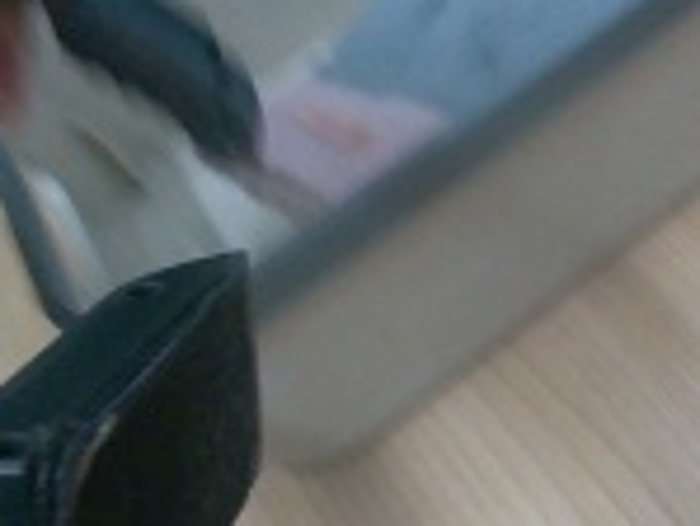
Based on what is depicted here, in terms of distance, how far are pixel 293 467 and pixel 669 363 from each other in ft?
0.37

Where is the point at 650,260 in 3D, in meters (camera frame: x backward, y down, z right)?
(-0.297, -0.001, 0.091)

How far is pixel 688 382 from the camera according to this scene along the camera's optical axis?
0.27 metres

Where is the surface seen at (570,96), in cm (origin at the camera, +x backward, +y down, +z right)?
(-24.5, -4.1, 5.4)

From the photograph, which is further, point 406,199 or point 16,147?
point 16,147

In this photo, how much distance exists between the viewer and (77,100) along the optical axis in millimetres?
393

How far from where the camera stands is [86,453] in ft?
0.23

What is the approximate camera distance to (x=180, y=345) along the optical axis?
81mm

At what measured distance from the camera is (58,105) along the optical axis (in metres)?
0.39

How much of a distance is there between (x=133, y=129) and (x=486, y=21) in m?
0.14

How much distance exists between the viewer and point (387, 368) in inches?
11.10

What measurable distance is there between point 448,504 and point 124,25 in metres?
0.16

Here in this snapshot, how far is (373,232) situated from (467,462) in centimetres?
8.1

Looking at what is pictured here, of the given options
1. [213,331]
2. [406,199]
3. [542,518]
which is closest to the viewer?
[213,331]

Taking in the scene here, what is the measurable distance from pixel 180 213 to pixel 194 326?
0.32m

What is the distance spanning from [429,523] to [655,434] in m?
0.07

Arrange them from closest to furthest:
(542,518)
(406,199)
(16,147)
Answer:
(406,199) → (542,518) → (16,147)

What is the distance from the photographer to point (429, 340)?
28.3 cm

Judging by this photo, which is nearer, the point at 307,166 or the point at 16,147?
the point at 307,166

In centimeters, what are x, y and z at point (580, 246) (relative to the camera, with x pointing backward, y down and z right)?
(-28.9, -0.5, 6.7)

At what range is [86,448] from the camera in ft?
0.23

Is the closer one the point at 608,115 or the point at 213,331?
the point at 213,331

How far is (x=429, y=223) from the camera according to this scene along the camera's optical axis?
25.3 cm
